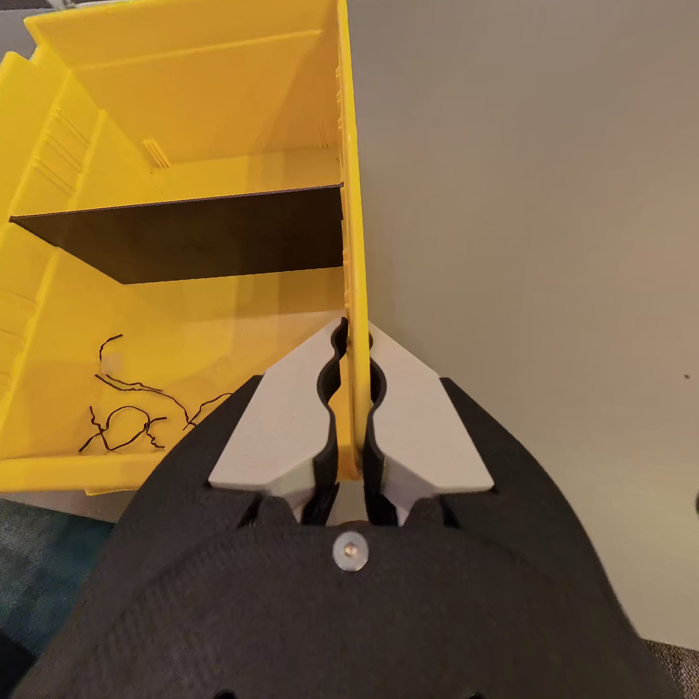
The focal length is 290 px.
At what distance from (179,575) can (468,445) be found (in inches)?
2.50

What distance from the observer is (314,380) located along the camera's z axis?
9.3cm

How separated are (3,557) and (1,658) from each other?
70 millimetres

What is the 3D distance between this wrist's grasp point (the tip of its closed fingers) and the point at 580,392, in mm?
155

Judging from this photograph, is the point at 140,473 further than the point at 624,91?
No

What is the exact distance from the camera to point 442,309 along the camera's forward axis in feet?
0.69

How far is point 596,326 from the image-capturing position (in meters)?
0.20

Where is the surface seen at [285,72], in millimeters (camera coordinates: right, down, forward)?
(-49, -213, 226)

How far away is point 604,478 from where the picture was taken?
170 millimetres

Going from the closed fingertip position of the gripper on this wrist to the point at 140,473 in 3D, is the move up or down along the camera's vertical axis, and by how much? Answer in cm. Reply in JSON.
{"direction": "down", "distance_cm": 7.4}

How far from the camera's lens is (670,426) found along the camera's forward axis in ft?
0.57

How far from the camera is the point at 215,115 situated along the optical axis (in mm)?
250

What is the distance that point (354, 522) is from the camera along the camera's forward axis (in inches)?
6.82

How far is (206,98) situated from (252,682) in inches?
13.17

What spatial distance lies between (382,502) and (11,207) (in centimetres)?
27.6

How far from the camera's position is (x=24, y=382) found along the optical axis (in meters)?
0.17

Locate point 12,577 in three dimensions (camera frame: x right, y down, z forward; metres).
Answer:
(-0.262, 0.178, 0.228)

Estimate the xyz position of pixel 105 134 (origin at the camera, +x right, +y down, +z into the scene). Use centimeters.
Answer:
(-19.8, -17.4, 23.8)

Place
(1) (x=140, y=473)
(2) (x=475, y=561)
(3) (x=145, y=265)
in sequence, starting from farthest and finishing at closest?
(3) (x=145, y=265), (1) (x=140, y=473), (2) (x=475, y=561)

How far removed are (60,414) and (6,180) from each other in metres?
0.14

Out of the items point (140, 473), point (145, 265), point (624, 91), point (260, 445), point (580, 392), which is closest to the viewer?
point (260, 445)

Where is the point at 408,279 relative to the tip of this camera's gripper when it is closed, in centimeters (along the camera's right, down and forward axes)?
(4.4, -3.8, 7.0)

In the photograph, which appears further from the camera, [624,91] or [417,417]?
[624,91]

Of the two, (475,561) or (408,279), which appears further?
(408,279)

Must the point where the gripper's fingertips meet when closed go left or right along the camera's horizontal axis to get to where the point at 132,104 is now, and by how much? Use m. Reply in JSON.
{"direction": "left", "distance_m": 0.177}

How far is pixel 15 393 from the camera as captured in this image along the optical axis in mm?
168

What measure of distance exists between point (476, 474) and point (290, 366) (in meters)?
0.06
